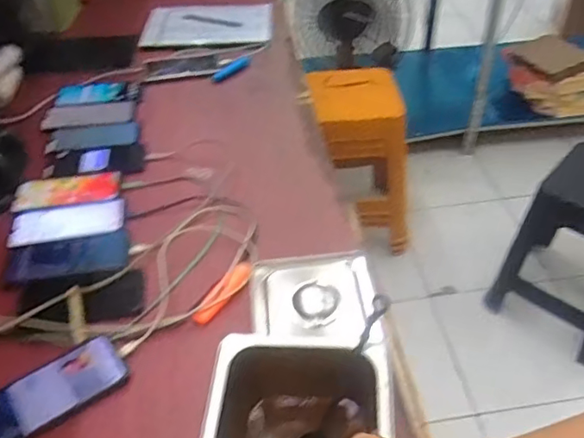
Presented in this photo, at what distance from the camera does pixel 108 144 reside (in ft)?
3.409

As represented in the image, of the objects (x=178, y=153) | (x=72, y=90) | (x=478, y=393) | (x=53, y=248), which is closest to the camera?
(x=53, y=248)

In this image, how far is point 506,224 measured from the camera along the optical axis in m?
1.942

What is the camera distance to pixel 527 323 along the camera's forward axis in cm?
173.5

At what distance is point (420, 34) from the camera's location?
2.732m

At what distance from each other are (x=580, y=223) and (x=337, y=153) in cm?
69.2

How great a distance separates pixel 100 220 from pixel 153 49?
0.599 metres

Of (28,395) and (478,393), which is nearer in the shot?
(28,395)

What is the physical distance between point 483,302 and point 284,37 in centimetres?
101.1

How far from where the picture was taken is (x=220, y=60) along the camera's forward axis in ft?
4.112

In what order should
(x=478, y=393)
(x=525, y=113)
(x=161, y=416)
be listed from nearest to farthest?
(x=161, y=416), (x=478, y=393), (x=525, y=113)

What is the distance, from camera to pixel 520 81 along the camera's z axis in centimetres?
225.4

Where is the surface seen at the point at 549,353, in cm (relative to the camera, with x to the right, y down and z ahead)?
(79.6, 41.6, 170.7)

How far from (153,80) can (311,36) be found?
1.419m

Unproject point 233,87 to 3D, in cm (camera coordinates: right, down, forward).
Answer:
(-12.5, -28.1, 120.6)

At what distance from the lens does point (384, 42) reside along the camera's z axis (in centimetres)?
260.1

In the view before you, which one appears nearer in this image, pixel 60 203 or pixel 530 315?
pixel 60 203

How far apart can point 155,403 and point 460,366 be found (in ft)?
4.151

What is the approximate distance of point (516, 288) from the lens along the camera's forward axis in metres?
1.585

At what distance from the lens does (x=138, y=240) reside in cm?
84.9

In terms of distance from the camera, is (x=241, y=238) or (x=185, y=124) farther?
(x=185, y=124)

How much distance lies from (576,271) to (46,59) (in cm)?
170.6

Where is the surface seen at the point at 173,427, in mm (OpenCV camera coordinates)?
(-133, 234, 637)
